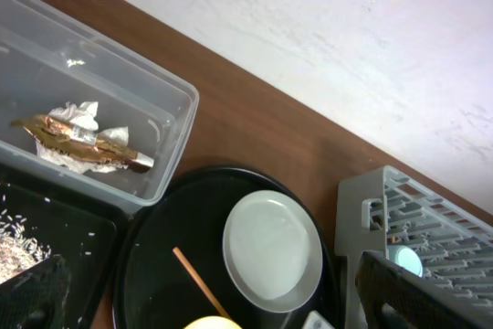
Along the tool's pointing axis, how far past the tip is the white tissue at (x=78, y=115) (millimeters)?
Along the tool axis, the white tissue at (x=78, y=115) sits beyond the tool tip by 300 millimeters.
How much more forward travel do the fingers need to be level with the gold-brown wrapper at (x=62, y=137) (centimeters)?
The gold-brown wrapper at (x=62, y=137) lies ahead of the gripper tips, along the gripper axis, by 27.1 centimeters.
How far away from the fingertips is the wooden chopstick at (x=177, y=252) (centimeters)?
The straight-line distance between the gripper tips and the wooden chopstick at (x=177, y=252) is 34.6 centimeters.
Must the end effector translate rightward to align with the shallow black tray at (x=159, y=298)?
no
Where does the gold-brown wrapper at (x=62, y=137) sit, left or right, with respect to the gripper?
With respect to the fingers, the gold-brown wrapper at (x=62, y=137) is located on the left.
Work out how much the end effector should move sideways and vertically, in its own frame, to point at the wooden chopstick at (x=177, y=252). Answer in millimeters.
The in-plane displacement from the gripper axis to the wooden chopstick at (x=177, y=252) amounts to 56 millimeters to the left and 227 millimeters down.
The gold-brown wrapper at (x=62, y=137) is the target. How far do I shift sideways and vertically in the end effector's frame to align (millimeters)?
Aligning the claw with the gold-brown wrapper at (x=62, y=137) in the gripper's frame takes 190 millimeters to the left and 57 millimeters down.
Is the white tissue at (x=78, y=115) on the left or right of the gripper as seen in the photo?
In the photo, the white tissue at (x=78, y=115) is found to the left of the gripper.
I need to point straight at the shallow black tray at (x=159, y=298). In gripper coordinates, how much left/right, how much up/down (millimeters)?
The sideways and vertical offset from the gripper's axis to the shallow black tray at (x=159, y=298) is 77 millimeters to the left and 261 millimeters down.
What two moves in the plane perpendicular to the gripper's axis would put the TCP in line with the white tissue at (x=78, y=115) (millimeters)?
In the tool frame, pointing the fingers straight at the white tissue at (x=78, y=115) calls for a shift of 178 millimeters to the left and 38 millimeters down.
